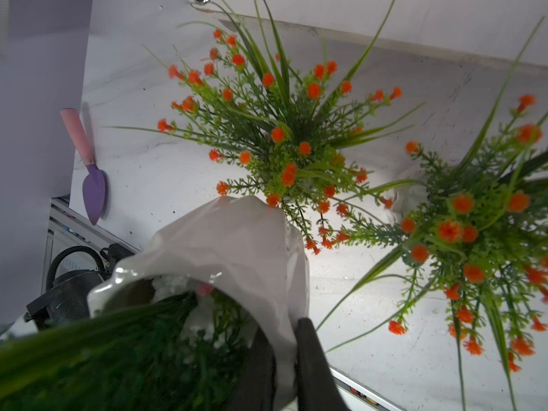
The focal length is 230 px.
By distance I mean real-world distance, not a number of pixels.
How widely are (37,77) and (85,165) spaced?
0.162 m

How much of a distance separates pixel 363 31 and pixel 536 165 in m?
0.179

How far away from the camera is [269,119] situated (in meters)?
0.167

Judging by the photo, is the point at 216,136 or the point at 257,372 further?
the point at 216,136

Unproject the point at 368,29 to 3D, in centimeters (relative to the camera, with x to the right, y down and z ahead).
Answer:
(8.9, -15.5, 21.0)

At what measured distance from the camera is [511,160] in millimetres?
114

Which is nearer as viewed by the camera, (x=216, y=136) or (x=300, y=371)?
(x=300, y=371)

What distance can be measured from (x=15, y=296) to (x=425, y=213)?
80.5cm

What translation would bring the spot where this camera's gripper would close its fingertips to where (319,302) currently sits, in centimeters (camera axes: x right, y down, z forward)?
(5.9, 7.6, 22.3)

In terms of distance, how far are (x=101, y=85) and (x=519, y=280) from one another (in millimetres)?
629

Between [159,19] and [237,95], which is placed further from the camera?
[159,19]

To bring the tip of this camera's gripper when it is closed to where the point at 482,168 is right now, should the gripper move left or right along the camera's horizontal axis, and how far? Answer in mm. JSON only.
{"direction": "right", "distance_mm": 111}

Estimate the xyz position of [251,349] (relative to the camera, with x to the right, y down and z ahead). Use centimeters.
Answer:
(-0.7, 4.4, 7.7)

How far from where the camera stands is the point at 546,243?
101mm

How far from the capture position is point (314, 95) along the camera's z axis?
147mm

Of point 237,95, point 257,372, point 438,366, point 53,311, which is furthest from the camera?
point 53,311

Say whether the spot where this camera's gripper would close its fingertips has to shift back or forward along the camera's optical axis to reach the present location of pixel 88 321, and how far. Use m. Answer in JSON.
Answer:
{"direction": "back", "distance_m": 0.018}

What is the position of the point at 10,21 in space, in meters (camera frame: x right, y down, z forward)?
(-0.435, -0.284, 0.395)

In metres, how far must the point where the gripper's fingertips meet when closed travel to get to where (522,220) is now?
0.125

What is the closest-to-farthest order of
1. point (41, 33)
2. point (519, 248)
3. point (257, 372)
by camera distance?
point (257, 372) < point (519, 248) < point (41, 33)

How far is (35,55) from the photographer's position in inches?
16.84

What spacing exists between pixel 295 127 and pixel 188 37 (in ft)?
1.053

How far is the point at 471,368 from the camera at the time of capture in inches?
10.01

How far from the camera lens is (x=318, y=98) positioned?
156 mm

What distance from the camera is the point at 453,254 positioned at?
0.118 m

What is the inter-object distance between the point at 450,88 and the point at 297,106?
0.198 m

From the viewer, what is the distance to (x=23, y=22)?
0.405m
